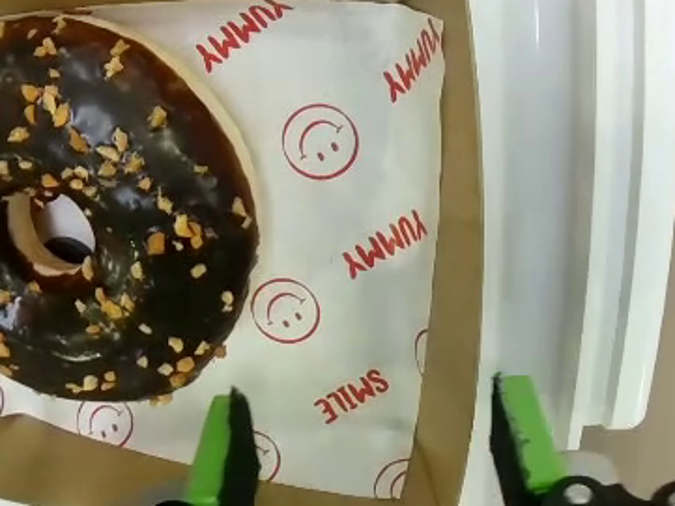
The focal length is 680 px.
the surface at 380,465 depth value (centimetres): 18
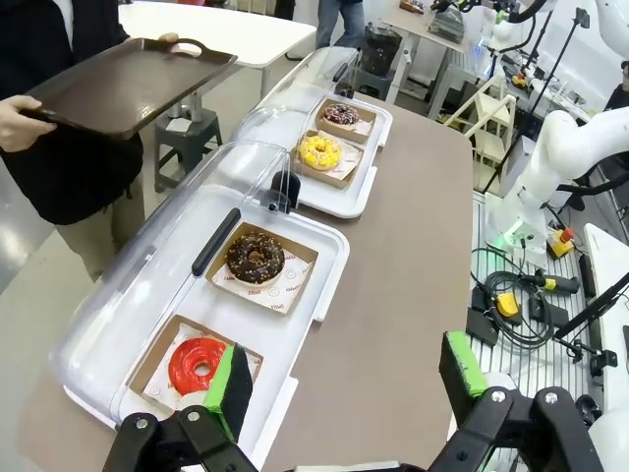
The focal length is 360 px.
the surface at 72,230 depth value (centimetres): 82
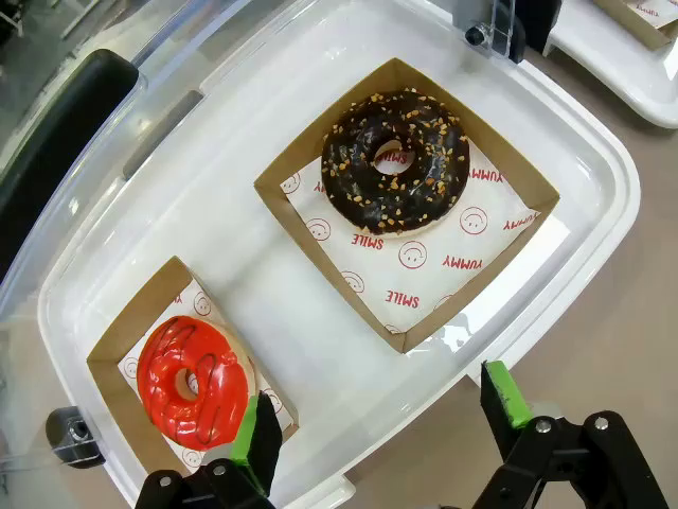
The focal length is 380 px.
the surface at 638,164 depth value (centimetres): 22
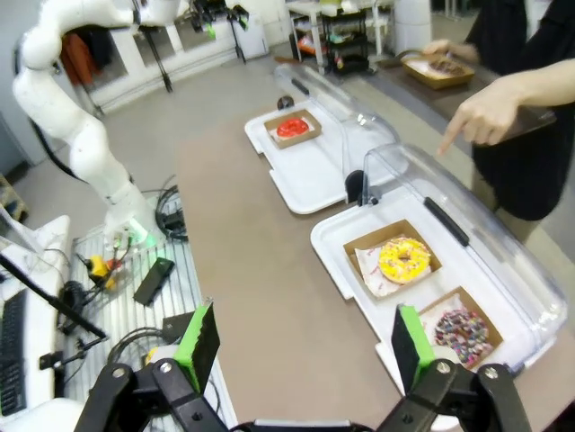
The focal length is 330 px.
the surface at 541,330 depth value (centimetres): 30
